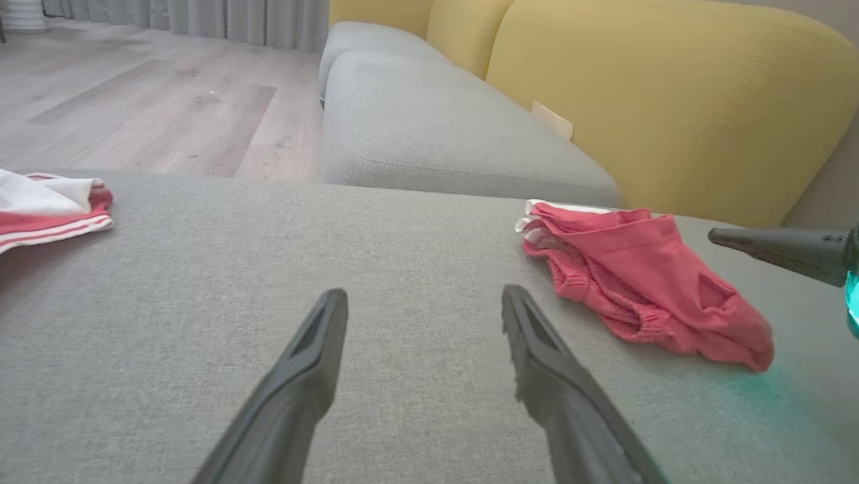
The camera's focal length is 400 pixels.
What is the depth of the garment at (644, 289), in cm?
27.6
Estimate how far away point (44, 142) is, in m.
1.208
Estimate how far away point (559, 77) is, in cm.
109.7
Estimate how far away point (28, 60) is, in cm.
186.5
